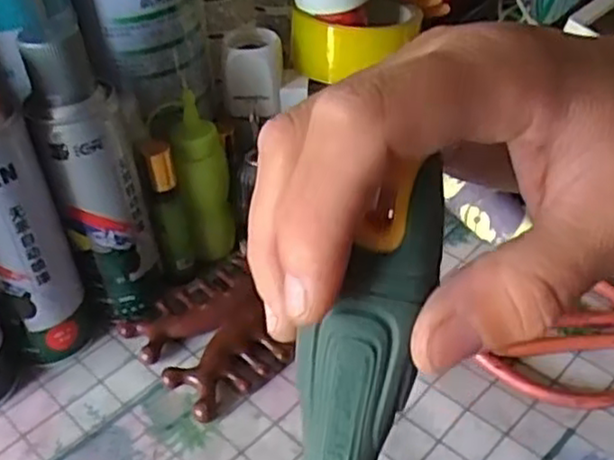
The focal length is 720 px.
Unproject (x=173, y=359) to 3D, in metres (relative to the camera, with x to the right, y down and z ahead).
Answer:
(-0.081, 0.078, 0.435)

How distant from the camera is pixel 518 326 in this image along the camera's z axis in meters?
0.156

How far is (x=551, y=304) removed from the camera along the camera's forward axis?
0.156 metres

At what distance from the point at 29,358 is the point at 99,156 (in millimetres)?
136

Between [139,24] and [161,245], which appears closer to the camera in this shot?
[139,24]

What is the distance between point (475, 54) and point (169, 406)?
317 millimetres

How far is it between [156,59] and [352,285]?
0.321 m

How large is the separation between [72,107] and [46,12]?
0.199ft

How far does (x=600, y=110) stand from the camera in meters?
0.159

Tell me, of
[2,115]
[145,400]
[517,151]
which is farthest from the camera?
[145,400]

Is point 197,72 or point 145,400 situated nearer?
point 145,400

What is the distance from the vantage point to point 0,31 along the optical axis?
1.246 ft

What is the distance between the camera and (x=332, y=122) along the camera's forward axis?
139mm

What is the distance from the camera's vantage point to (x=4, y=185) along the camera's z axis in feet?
1.174

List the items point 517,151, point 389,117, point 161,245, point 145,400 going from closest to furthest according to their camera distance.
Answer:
point 389,117 < point 517,151 < point 145,400 < point 161,245

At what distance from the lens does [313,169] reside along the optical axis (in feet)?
0.458

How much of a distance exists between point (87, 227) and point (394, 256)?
293 mm

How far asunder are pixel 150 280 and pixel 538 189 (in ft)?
1.088

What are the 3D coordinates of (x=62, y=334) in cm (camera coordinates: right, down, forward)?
(-14.5, 6.2, 42.6)

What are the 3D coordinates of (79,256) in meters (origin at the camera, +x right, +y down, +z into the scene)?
(-0.135, 0.016, 0.427)

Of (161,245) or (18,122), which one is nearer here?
(18,122)

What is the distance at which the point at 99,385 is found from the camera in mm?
424

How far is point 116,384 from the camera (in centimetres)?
42.4
